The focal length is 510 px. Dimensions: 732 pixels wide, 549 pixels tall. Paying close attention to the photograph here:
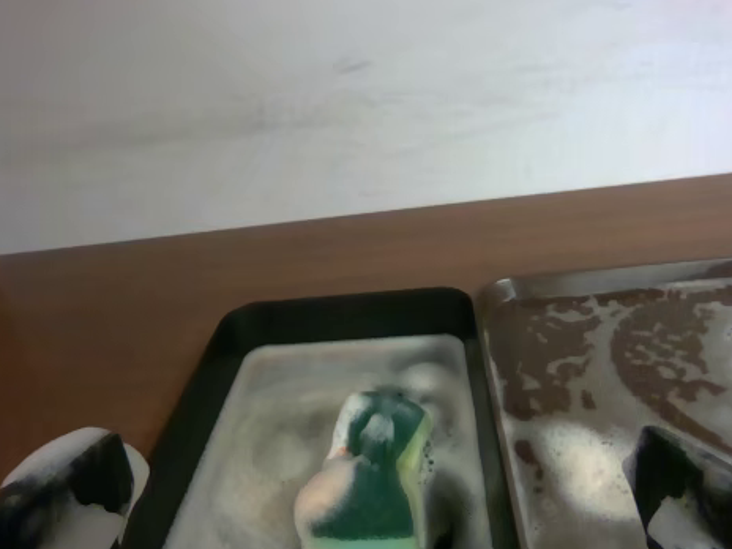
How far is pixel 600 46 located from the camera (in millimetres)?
526

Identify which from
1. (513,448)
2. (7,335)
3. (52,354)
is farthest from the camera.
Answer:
(7,335)

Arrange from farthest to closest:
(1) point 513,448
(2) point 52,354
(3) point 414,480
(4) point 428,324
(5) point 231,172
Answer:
(5) point 231,172
(2) point 52,354
(4) point 428,324
(1) point 513,448
(3) point 414,480

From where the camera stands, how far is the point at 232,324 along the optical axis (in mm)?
392

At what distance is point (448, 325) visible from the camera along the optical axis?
1.265 feet

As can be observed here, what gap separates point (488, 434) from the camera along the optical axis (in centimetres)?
29.6

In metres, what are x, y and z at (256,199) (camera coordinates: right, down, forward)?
(-0.133, -0.091, 0.632)

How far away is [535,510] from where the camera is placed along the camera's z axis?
257mm

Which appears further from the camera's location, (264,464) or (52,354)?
(52,354)

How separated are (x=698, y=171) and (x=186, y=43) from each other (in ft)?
1.96

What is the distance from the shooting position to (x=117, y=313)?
1.651ft

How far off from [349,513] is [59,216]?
1.953ft

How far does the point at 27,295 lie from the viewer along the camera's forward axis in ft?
1.86

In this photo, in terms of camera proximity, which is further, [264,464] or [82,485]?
[264,464]

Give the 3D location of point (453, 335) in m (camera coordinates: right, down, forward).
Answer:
(0.066, 0.046, 0.385)

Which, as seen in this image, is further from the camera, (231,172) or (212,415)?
(231,172)

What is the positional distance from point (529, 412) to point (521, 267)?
18.0cm

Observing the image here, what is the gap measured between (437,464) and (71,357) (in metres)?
0.34

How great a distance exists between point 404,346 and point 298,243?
23.9cm

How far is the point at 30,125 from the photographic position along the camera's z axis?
600 mm

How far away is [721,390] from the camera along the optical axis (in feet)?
0.99

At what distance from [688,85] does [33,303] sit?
0.74m

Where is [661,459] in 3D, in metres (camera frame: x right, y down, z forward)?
(0.050, 0.031, 0.083)
